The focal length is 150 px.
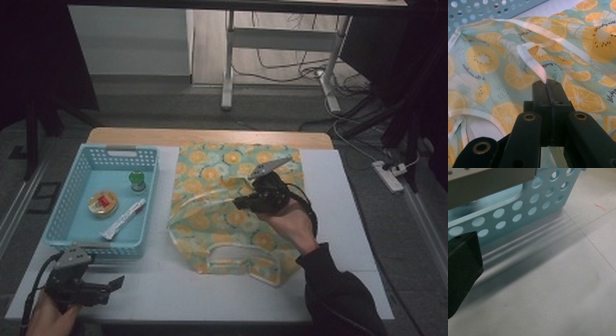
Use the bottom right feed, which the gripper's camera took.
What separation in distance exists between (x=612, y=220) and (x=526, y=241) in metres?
0.10

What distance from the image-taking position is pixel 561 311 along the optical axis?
12.0cm

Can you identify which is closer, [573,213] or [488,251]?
[488,251]

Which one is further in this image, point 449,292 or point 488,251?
point 488,251

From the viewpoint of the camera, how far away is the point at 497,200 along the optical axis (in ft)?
0.52

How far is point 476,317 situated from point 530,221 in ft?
0.31

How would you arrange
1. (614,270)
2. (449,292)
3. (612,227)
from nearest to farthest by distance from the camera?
(449,292) → (614,270) → (612,227)

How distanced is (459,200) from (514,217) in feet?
0.20

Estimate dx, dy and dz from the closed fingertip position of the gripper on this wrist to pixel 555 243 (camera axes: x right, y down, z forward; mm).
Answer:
(11, -4, 39)

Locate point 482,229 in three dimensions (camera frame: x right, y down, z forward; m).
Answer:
(-0.037, -0.017, 0.114)

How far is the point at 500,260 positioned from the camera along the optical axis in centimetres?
13.6

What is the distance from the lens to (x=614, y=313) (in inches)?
4.74

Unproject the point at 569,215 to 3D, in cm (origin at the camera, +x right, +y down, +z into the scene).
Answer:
(4.1, -4.0, 16.1)

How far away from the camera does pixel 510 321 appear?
0.378 feet

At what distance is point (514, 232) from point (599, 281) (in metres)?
0.09

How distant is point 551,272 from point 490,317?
0.195ft

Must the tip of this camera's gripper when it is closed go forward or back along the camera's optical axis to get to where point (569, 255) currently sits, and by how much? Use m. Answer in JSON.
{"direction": "forward", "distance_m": 0.034}

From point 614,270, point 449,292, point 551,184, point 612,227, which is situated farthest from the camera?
point 612,227

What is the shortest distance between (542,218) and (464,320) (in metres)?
0.11

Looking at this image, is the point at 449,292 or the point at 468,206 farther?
the point at 468,206

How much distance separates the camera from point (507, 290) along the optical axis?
0.12 m

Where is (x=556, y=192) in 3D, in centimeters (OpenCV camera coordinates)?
(2.1, -5.0, 12.7)

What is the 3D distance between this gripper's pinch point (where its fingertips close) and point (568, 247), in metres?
0.04

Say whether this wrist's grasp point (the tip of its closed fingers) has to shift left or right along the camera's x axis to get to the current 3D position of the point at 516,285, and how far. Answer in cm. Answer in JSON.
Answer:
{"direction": "left", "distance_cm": 2.5}

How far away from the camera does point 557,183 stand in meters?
0.12

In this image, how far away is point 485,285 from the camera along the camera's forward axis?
0.13 meters

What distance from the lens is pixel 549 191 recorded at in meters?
0.12
